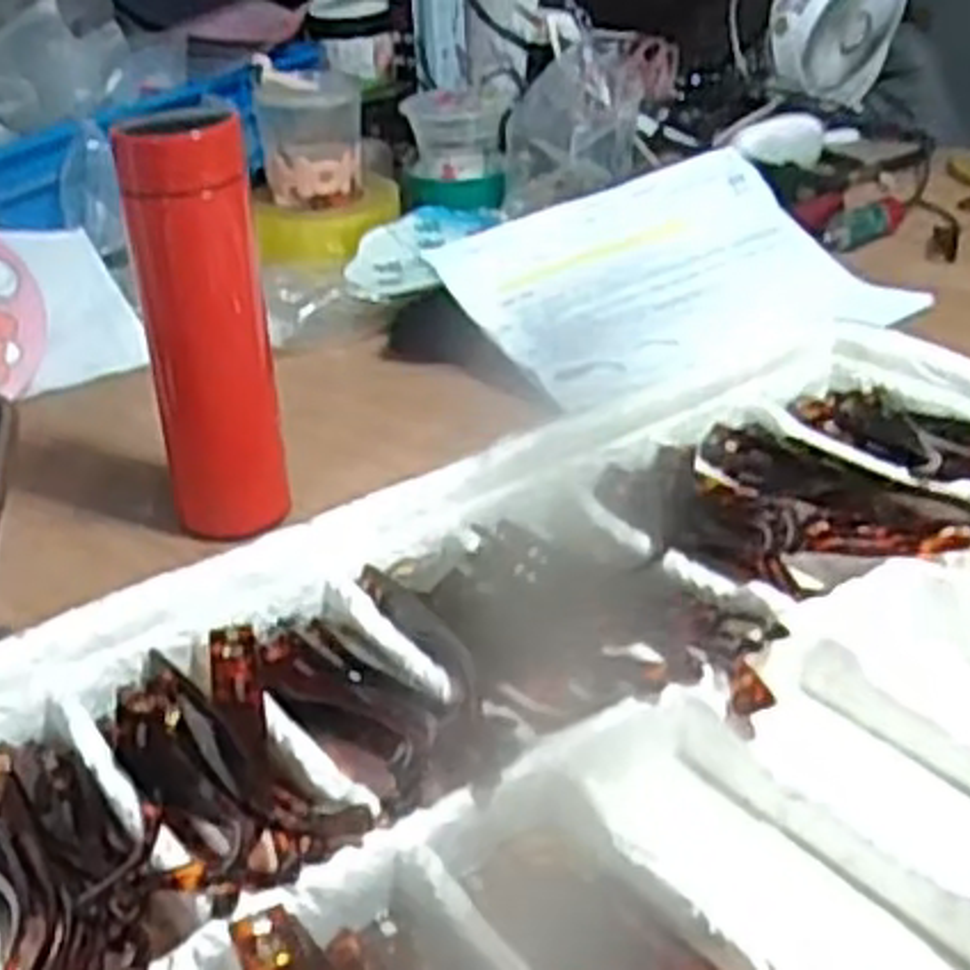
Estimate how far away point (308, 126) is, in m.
1.021
